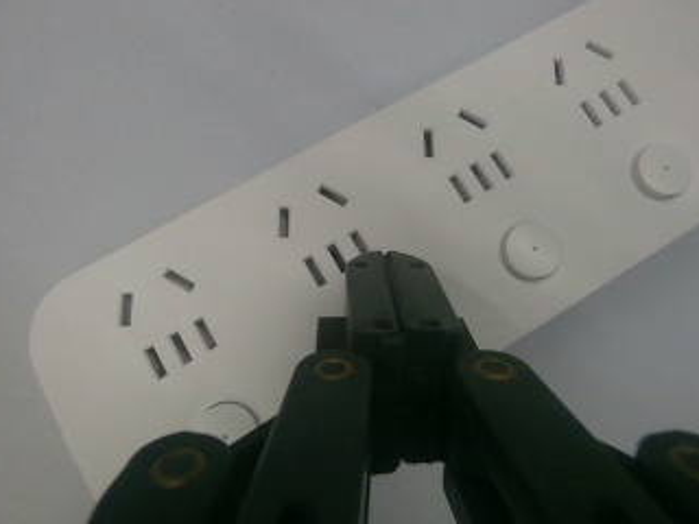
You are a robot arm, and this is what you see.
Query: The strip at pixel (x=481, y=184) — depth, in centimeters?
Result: 12.1 cm.
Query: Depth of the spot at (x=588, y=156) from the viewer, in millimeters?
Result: 124 mm.
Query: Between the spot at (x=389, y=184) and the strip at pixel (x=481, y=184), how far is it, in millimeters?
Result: 23 mm.
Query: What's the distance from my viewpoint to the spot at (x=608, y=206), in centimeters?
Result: 12.2 cm.
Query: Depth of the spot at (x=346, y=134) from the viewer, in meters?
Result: 0.121 m.
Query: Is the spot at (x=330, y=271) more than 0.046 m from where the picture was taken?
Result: Yep.
